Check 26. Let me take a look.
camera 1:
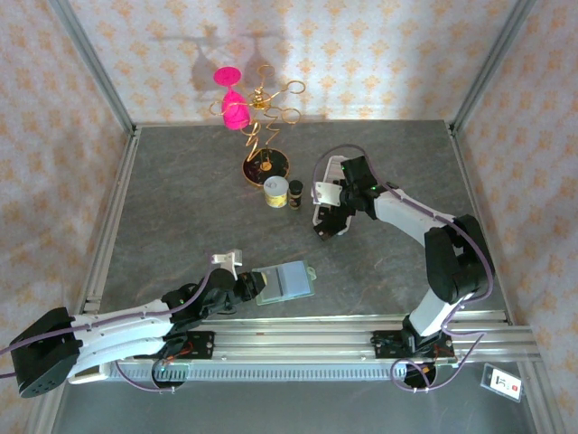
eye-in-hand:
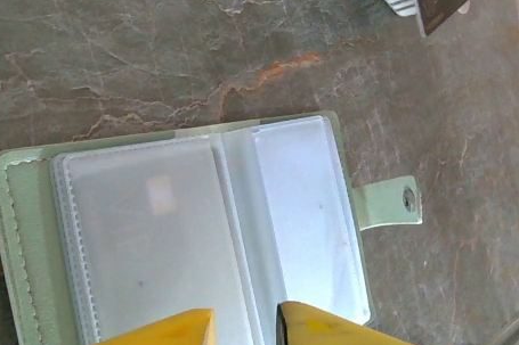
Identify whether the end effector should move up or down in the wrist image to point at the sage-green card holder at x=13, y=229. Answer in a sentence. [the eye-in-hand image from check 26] Camera frame says up.
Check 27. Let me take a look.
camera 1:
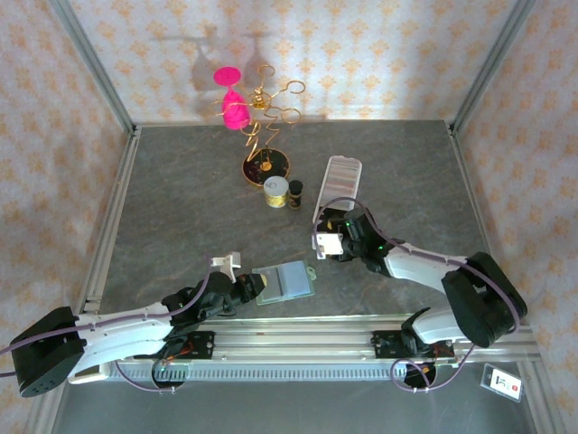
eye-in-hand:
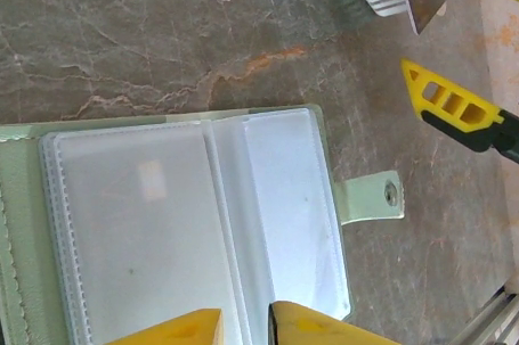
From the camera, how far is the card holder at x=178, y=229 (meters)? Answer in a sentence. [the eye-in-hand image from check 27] I'd say 0.131 meters.
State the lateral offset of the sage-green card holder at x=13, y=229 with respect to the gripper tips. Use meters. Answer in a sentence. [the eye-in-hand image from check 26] That's 0.053 meters left.
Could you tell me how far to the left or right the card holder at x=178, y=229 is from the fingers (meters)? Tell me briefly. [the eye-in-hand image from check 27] About 0.020 meters left, I think.
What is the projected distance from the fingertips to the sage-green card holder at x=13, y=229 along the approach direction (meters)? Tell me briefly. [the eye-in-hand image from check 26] Roughly 0.014 meters.
